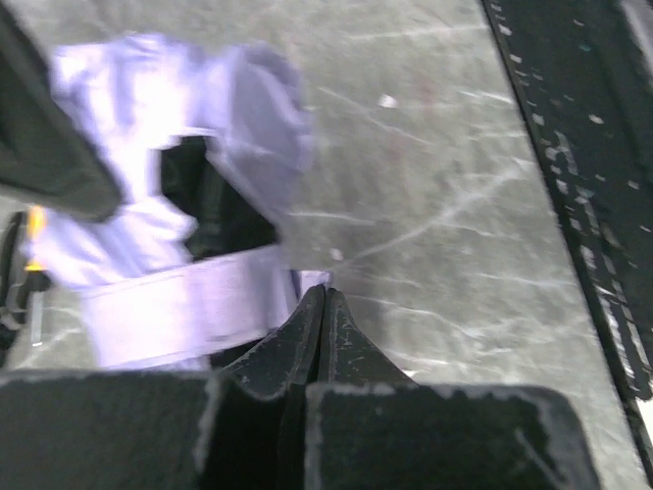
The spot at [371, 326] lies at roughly 11 inches from the camera.
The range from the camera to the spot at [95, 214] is 6 inches.
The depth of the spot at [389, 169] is 11 inches.
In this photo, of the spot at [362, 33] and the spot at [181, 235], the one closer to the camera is the spot at [181, 235].
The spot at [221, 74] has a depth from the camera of 6 inches.
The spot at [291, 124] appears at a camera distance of 6 inches.
